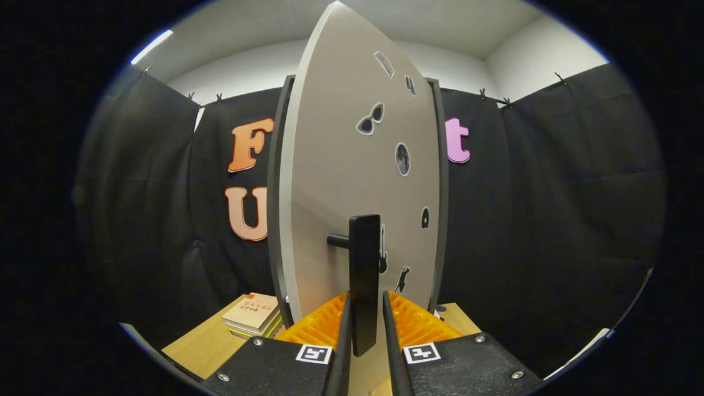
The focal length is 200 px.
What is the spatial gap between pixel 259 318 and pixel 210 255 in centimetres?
53.5

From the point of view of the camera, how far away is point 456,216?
0.90 meters

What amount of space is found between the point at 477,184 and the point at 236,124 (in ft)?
4.25

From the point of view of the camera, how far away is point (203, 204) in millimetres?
853

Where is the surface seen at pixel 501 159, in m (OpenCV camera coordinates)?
(0.813, -0.260, 0.892)

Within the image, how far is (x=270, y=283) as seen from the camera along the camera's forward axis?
81.9 cm

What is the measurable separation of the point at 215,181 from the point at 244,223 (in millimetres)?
302

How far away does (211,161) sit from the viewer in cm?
86.8

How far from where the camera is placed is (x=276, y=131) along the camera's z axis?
0.36 meters

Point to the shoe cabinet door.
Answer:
(346, 162)

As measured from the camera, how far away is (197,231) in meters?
0.82

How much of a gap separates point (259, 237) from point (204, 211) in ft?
1.21

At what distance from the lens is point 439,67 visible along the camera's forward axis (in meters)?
1.02

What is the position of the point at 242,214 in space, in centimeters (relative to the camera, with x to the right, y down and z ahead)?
(-50.2, 8.2, 84.6)

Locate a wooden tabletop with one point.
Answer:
[206,350]

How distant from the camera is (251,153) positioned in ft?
2.87
